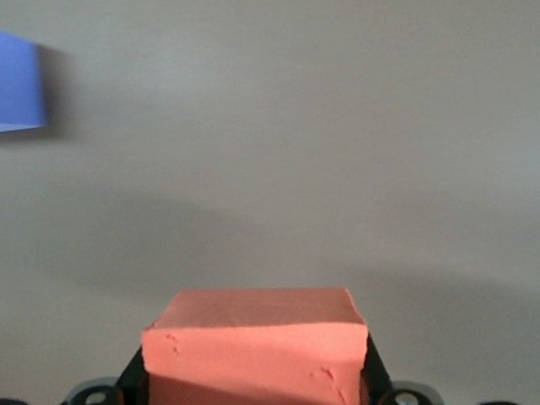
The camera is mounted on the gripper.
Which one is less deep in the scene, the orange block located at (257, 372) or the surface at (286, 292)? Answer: The orange block located at (257, 372)
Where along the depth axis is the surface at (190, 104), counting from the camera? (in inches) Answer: 13.0 inches
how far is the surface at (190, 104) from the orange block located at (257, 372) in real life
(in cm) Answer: 23.3 centimetres
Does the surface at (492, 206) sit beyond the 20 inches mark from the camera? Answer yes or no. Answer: No
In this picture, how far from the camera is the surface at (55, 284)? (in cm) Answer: 36.4 centimetres
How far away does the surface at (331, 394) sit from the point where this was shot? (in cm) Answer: 13.2 centimetres
